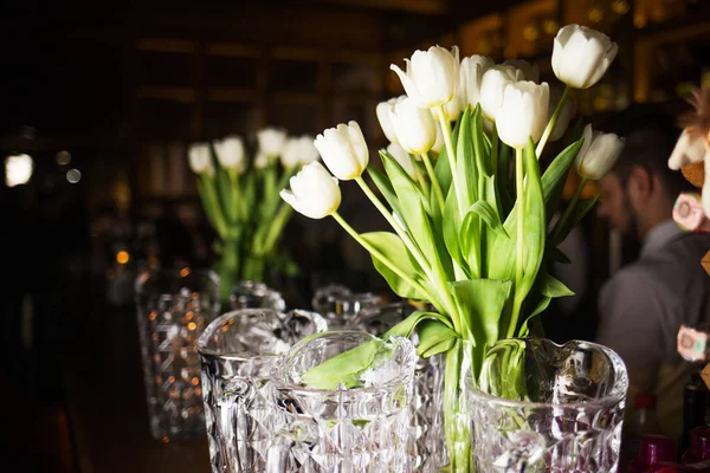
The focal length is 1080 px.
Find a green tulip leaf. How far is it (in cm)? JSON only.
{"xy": [398, 260], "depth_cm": 101.5}
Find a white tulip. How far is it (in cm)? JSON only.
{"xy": [431, 76], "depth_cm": 89.5}
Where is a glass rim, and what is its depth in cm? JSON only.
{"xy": [556, 405], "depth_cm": 80.5}
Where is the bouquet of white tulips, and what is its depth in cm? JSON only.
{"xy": [466, 202], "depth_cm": 94.5}
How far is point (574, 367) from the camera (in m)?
0.895
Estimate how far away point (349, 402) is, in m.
0.868
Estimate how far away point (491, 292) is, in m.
0.903
